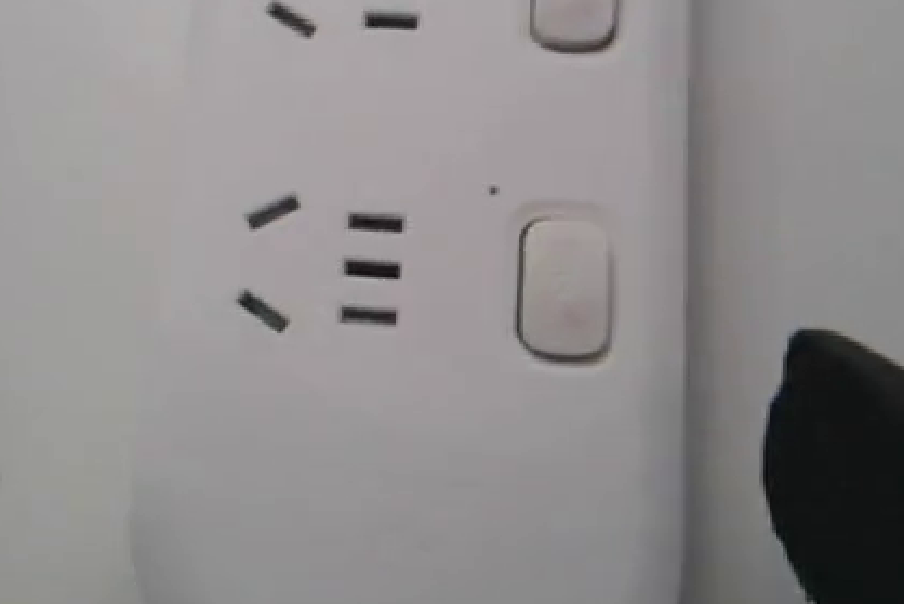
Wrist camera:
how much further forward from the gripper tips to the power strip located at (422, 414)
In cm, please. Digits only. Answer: 1.5
